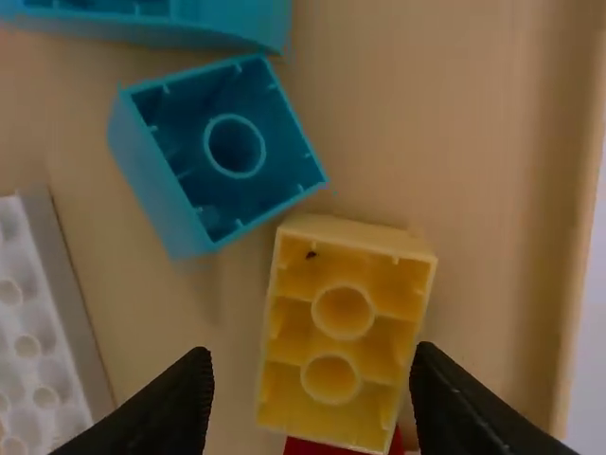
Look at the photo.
Operator: The point at <413, 57> is how far from the camera? Report lengths in cm.
Robot: 8.2 cm
Operator: In terms of distance to the camera, which is greater: the point at <216, 333> or the point at <362, 301>?
Robot: the point at <216, 333>
Operator: distance camera the point at <485, 204>
Report lengths in cm.
Robot: 8.9 cm
Operator: Depth to the point at <287, 129>, please. Report lengths in cm.
Robot: 7.9 cm
Operator: what is distance of the point at <220, 129> to the camera
Report lengths in cm.
Robot: 7.6 cm
Operator: In this picture, how far from the camera is the point at <431, 25>? Report lengths in cm.
Robot: 8.0 cm
